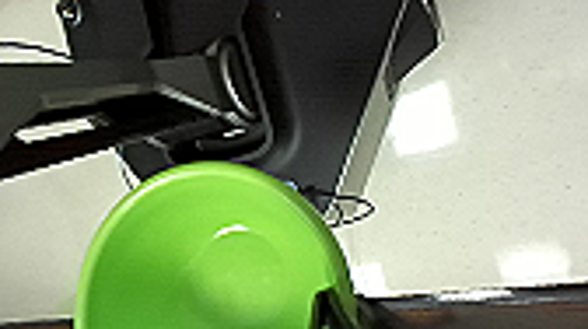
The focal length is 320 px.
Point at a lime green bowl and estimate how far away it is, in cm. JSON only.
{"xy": [215, 257], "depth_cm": 18.2}
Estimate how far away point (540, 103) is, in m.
0.61
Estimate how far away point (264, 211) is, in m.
0.16
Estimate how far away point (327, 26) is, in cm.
41.8
